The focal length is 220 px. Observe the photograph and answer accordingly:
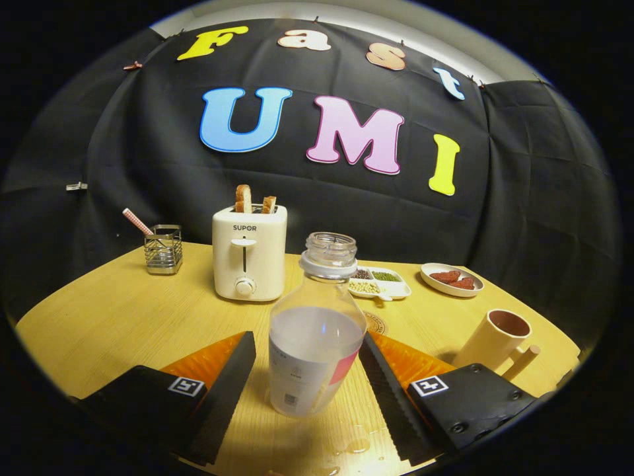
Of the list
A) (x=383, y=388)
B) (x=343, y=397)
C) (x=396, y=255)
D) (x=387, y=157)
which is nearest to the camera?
(x=383, y=388)

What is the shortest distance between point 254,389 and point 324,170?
2.191 ft

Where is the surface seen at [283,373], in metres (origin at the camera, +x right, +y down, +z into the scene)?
(-0.020, 0.095, 0.106)

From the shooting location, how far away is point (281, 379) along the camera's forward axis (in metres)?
0.110

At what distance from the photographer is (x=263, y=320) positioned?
0.944 feet

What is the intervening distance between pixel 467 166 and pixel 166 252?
1.196m

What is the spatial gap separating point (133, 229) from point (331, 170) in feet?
2.396

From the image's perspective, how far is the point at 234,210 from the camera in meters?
0.376

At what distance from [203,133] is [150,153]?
8.06 inches

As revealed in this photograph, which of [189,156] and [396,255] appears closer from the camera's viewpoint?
[189,156]

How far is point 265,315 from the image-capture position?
0.303m

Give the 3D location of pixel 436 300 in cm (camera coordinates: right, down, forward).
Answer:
(27.1, 15.8, 41.7)

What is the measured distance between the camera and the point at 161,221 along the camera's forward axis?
58.1 cm

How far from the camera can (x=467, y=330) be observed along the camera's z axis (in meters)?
0.295

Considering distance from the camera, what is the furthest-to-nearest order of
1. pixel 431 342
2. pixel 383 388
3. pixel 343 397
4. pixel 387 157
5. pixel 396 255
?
1. pixel 396 255
2. pixel 387 157
3. pixel 431 342
4. pixel 343 397
5. pixel 383 388

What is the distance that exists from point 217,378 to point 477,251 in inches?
48.02

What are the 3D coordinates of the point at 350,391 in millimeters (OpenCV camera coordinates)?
(37, 184, 171)

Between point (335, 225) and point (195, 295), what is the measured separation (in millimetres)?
509

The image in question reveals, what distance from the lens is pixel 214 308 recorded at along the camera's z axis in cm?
29.1

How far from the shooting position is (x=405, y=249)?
806 mm

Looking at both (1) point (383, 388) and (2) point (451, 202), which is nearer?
(1) point (383, 388)

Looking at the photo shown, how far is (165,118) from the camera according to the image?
49.3 cm

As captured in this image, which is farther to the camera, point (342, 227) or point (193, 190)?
point (342, 227)
